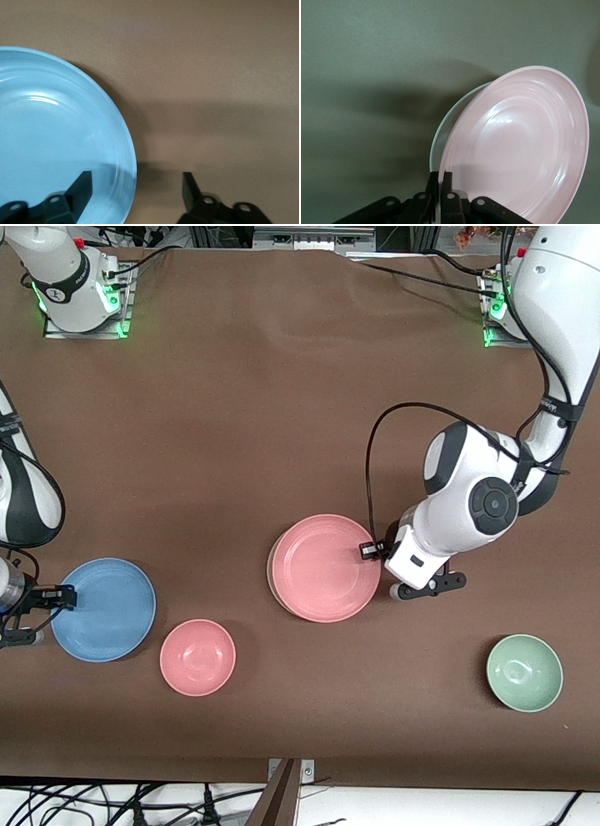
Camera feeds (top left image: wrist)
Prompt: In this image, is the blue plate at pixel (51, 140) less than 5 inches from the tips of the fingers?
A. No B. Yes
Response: B

